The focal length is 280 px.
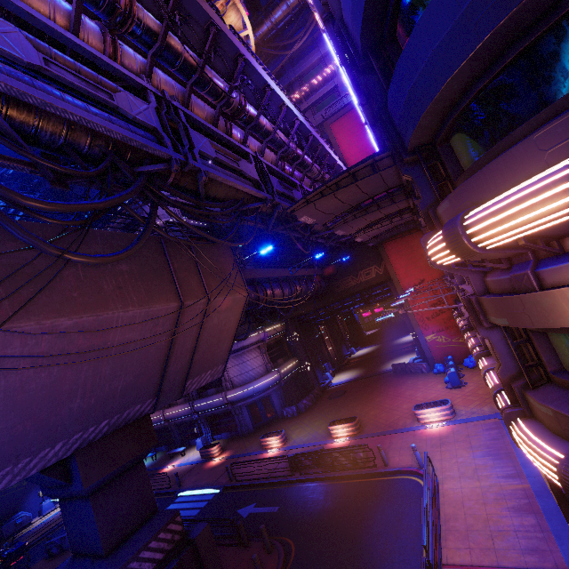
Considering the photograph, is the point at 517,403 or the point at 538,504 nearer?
the point at 517,403

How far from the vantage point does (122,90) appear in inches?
299

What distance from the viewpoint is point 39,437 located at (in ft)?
25.5

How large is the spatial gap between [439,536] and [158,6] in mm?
18662

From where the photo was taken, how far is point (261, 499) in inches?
655

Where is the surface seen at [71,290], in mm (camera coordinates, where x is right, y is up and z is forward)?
(-5622, -153, 7512)

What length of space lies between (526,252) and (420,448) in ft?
46.2

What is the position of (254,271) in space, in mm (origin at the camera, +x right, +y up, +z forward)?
(-1983, 858, 18938)

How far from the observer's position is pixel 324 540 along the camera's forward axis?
1188 cm

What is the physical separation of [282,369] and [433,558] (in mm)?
22549

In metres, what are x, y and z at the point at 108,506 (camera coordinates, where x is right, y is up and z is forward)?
(-5.85, -7.39, 9.48)

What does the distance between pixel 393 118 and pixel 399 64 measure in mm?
1451

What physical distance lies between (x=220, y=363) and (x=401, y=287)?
18.9 m

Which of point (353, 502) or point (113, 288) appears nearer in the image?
point (113, 288)

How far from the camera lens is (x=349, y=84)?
39.1 feet

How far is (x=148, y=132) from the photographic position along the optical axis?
27.3ft

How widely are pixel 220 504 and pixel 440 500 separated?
13.2 meters

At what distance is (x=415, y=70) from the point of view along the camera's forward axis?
18.7ft

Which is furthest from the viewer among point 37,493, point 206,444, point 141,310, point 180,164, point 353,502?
point 37,493

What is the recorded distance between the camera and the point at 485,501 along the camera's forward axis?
10555mm

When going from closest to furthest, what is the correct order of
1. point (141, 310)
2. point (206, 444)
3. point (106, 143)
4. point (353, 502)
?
point (106, 143) < point (141, 310) < point (353, 502) < point (206, 444)

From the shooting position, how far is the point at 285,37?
119ft

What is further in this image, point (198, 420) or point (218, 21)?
point (198, 420)
